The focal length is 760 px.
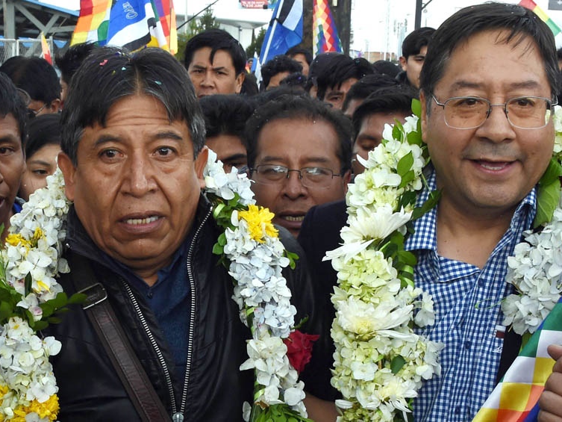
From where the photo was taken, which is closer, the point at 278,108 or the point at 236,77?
the point at 278,108

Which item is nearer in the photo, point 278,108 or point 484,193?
point 484,193

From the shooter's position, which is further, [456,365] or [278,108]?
[278,108]

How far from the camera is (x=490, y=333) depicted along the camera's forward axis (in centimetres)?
257

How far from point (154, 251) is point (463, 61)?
4.07 ft

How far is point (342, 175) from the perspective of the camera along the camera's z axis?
4180mm

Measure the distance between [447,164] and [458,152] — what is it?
0.06 meters

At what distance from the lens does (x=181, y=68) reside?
275cm

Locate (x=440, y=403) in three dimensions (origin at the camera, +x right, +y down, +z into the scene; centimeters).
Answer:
(54, 65, 257)

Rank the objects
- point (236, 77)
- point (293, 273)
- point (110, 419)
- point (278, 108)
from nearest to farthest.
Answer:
1. point (110, 419)
2. point (293, 273)
3. point (278, 108)
4. point (236, 77)

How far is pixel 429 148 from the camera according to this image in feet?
9.09

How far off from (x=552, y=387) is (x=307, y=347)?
3.15 ft

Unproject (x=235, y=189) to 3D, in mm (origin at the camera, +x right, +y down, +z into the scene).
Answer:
(-174, -83, 2906)

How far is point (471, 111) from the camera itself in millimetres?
2609

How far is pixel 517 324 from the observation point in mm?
2509

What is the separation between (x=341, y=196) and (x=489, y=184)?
160 centimetres

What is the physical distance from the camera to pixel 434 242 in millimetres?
2754

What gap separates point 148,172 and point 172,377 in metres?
0.69

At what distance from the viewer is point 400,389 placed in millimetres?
2588

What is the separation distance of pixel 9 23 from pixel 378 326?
900 inches

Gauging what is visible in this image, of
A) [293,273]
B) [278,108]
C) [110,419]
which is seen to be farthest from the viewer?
[278,108]

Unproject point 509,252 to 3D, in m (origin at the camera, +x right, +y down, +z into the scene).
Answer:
(0.81, 0.14, 2.69)

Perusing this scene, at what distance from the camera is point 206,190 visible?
114 inches
